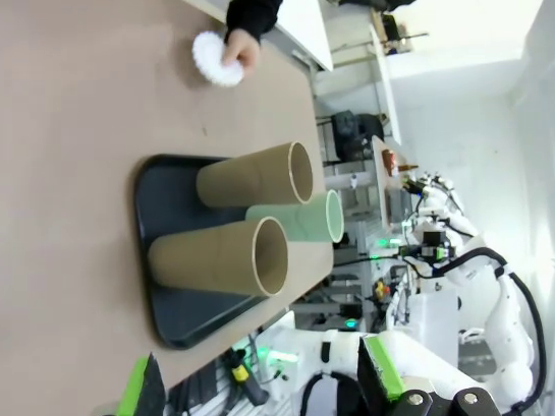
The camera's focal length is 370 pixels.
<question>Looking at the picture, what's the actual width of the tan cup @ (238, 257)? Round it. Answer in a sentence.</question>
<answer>It measures about 0.07 m.</answer>
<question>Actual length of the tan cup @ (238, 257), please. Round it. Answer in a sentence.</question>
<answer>I'd guess 0.17 m.</answer>
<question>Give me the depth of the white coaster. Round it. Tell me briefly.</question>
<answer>Somewhere near 0.57 m.</answer>
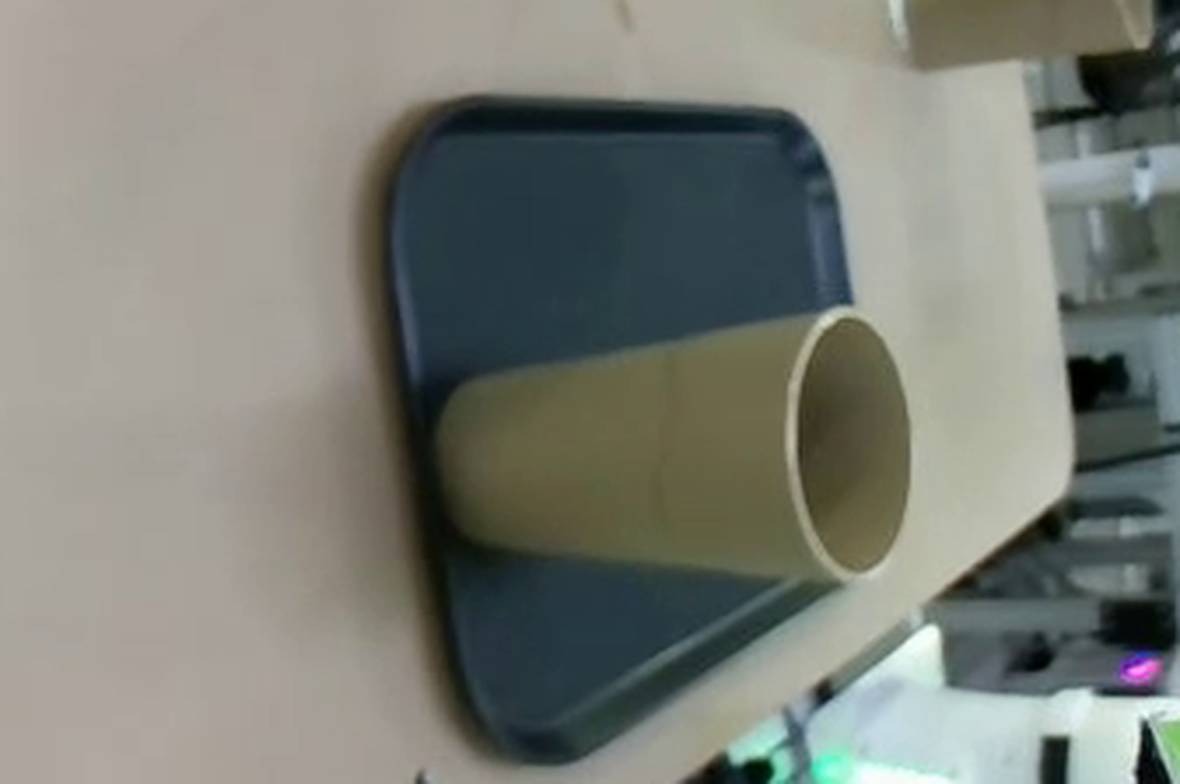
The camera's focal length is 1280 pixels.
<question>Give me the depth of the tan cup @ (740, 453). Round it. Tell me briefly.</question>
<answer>Somewhere near 0.37 m.</answer>
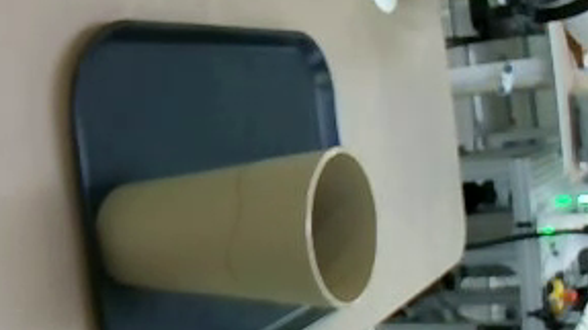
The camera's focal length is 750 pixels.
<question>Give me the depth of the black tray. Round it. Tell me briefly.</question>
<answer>Somewhere near 0.53 m.</answer>
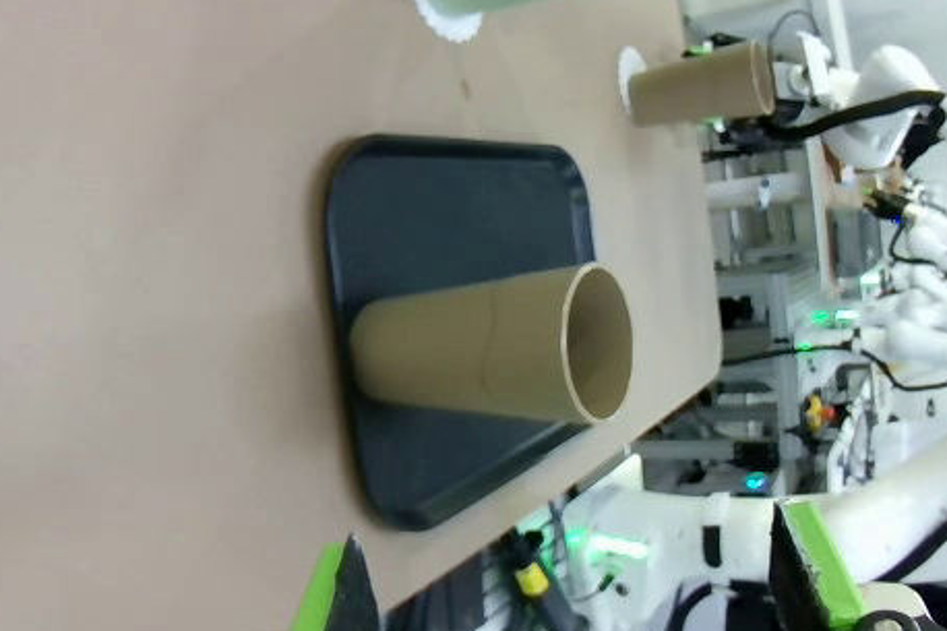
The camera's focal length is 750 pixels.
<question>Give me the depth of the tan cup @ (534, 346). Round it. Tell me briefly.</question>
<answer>Somewhere near 0.37 m.</answer>
